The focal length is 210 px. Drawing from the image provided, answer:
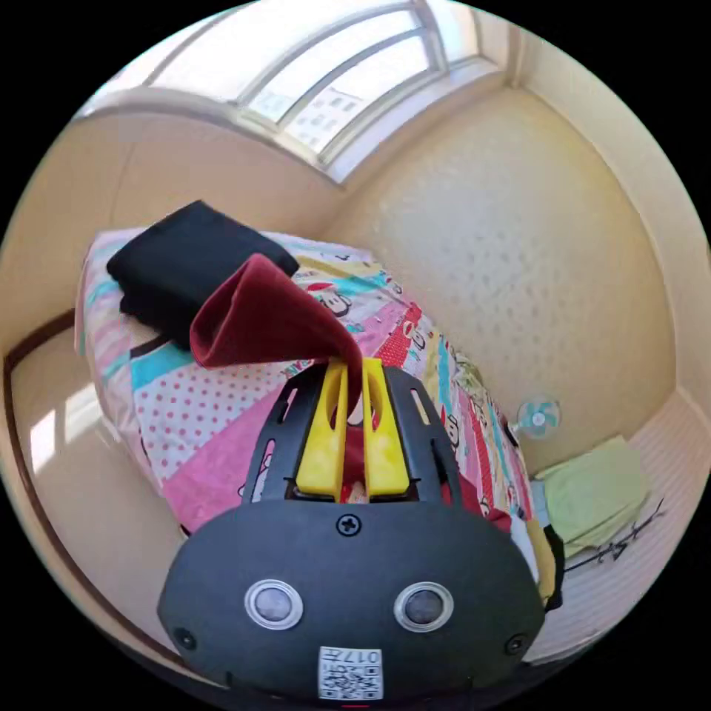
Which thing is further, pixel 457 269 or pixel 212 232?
pixel 457 269

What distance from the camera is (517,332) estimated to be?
1.31 m

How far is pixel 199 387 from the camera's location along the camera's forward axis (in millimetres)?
255

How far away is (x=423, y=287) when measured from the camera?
1473mm

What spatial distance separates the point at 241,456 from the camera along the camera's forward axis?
0.807ft

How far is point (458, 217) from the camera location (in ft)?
3.86

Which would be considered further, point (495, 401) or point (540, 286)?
point (495, 401)

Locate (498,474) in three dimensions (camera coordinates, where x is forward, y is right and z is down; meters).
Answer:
(0.799, 0.683, 0.546)

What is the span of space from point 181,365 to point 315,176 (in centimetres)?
137.6

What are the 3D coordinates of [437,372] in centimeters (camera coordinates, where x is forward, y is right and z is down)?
(98.8, 39.0, 4.9)

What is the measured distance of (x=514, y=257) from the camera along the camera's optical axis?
1127mm

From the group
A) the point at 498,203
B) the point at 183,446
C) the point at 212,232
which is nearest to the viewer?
the point at 183,446

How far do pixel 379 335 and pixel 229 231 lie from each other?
592 mm

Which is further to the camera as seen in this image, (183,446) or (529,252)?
(529,252)

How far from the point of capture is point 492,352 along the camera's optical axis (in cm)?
144.7

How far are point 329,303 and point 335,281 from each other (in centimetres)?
19.3

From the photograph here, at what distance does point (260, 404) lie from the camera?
0.32 metres

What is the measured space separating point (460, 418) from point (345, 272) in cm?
85.4

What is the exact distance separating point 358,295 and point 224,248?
0.62 meters

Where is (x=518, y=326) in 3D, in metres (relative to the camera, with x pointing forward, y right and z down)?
(1.294, 1.206, -0.271)

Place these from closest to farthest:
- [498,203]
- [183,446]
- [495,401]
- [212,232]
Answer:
[183,446]
[212,232]
[498,203]
[495,401]

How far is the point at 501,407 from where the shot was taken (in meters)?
1.55

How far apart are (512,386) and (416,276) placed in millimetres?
1195
